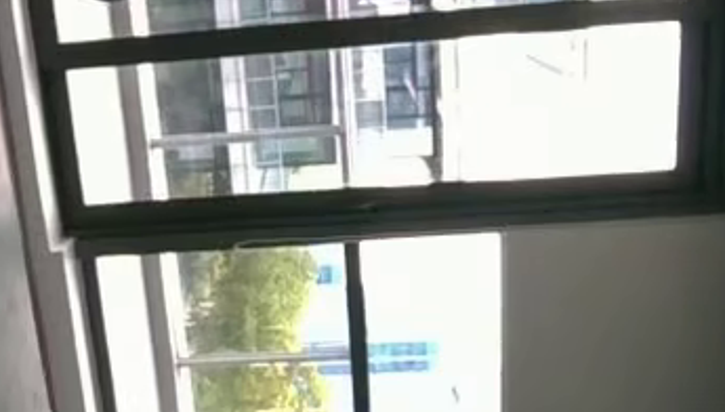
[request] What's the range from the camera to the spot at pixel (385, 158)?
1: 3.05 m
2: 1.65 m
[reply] 1: 3.05 m
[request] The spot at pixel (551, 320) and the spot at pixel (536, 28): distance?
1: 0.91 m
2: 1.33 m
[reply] 1: 0.91 m
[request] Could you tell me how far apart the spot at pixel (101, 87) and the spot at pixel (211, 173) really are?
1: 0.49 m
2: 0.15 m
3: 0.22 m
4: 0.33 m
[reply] 1: 0.49 m
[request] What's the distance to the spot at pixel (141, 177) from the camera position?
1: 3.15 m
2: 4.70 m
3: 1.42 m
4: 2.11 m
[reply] 1: 3.15 m
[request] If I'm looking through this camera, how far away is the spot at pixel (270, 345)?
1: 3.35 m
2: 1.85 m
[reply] 1: 3.35 m
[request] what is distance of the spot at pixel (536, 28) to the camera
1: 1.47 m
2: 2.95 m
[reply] 2: 2.95 m
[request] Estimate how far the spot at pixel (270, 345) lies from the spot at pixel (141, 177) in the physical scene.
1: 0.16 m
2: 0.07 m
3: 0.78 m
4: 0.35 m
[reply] 3: 0.78 m
